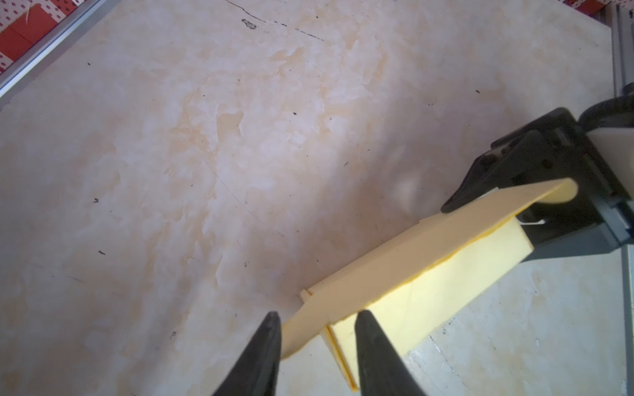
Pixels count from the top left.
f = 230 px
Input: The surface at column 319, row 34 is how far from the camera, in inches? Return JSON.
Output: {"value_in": 12.4}
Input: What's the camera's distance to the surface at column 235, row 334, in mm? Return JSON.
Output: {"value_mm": 207}
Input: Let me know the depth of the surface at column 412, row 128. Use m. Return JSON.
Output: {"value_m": 0.295}
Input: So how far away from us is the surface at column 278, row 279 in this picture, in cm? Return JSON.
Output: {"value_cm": 22.4}
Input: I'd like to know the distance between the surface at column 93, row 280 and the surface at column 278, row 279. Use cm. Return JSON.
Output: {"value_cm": 15.9}
